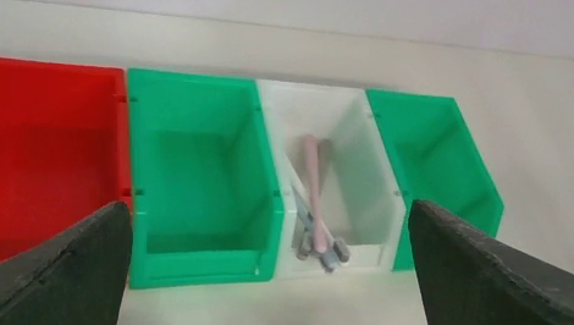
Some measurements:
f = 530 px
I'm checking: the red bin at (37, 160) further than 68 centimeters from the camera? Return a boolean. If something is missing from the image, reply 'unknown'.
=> false
